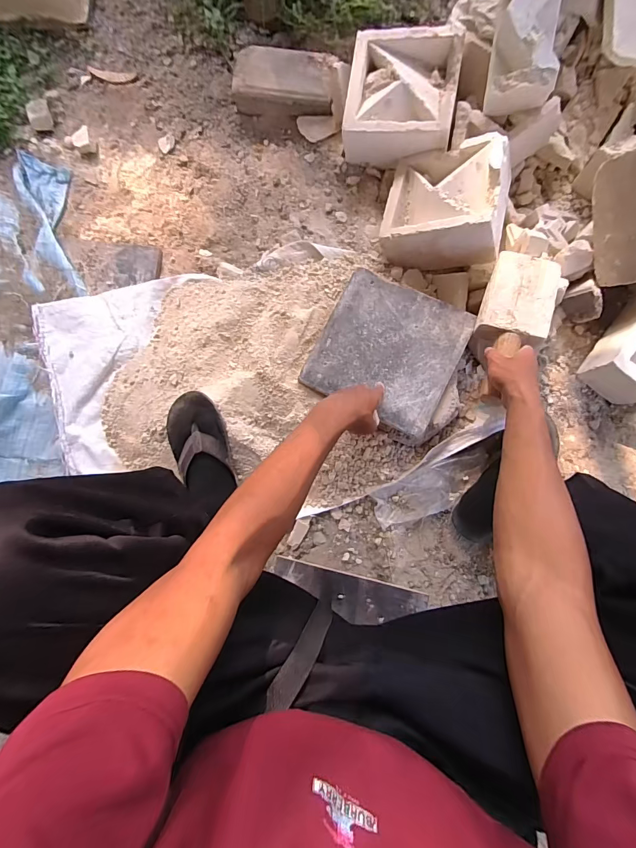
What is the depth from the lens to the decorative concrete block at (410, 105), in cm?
71.7
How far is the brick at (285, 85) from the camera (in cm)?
77.7
